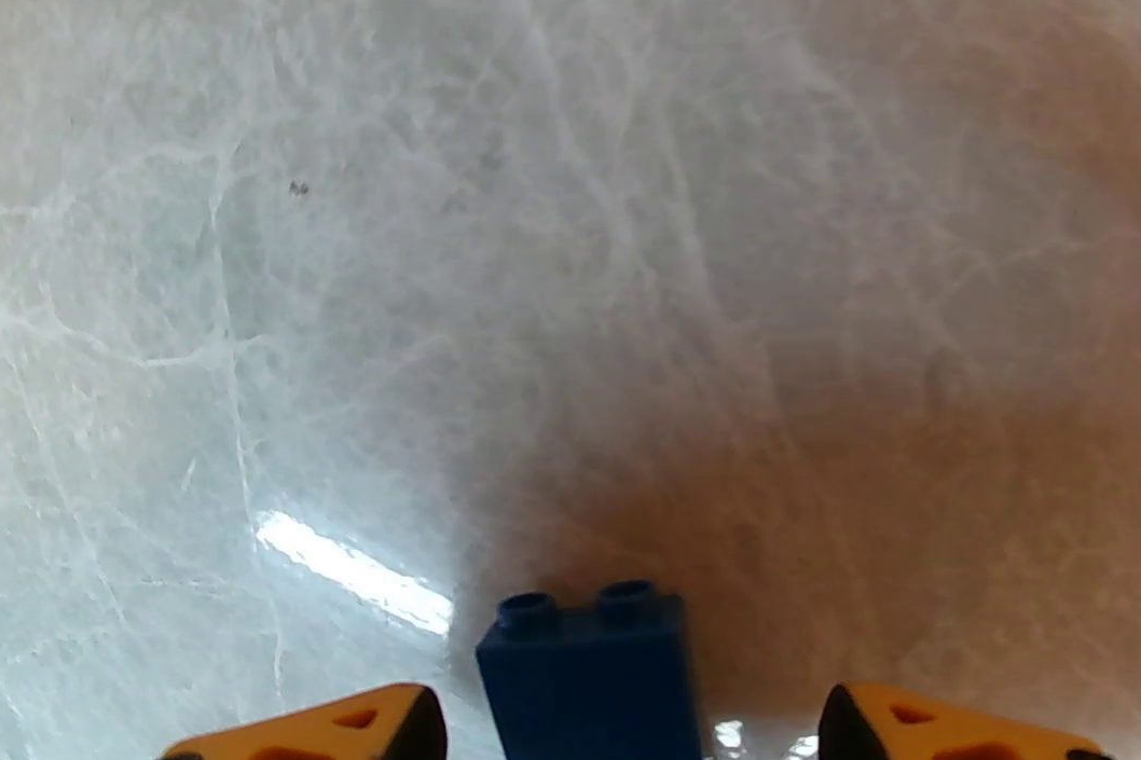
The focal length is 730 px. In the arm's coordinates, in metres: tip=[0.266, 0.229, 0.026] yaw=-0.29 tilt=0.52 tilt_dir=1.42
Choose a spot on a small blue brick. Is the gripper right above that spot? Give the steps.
Small blue brick: pixel (591, 718)
Where the gripper would land: (634, 671)
Gap right in the picture ≈ -0.006 m
Gap up in the picture ≈ -0.009 m
Picture right, in the arm's axes = (cos(yaw), sin(yaw)) = (cos(-0.29), sin(-0.29)) = (0.958, -0.286)
Picture up, in the arm's axes = (-sin(yaw), cos(yaw)) = (0.286, 0.958)
Move = gap right × picture right + gap up × picture up = -0.006 × (0.958, -0.286) + (-0.009) × (0.286, 0.958) = (-0.008, -0.007) m
Target = tip + move = (0.266, 0.229) + (-0.008, -0.007) = (0.258, 0.222) m
Length of the move = √((-0.008)² + (-0.007)²) = 0.011 m
Lined up (within 0.02 m)? 0.011 < 0.02, so yes
